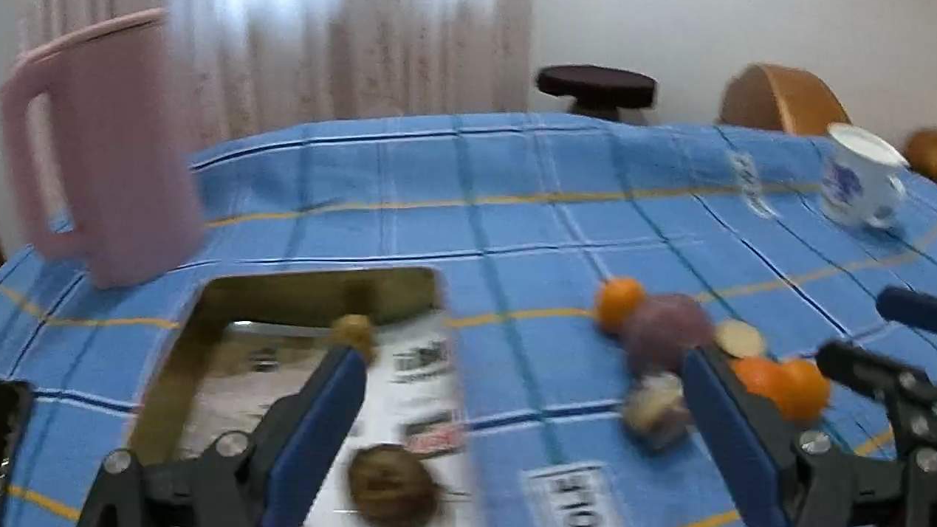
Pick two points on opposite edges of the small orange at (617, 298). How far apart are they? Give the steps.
Actual span ~ 3.4 cm
Edges: (599, 323), (633, 279)
Span in the image = sqrt((633 - 599)**2 + (323 - 279)**2) = 56 px
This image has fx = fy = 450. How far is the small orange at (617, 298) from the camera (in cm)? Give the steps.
Distance from the camera = focal length * actual span / span in the image = 450 * 3.4 / 56 = 27.3 cm
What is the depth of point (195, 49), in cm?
76.0
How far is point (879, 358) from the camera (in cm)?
13.3
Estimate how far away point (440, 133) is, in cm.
43.9
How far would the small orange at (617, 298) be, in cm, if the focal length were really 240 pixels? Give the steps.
Distance from the camera = focal length * actual span / span in the image = 240 * 3.4 / 56 = 14.6 cm
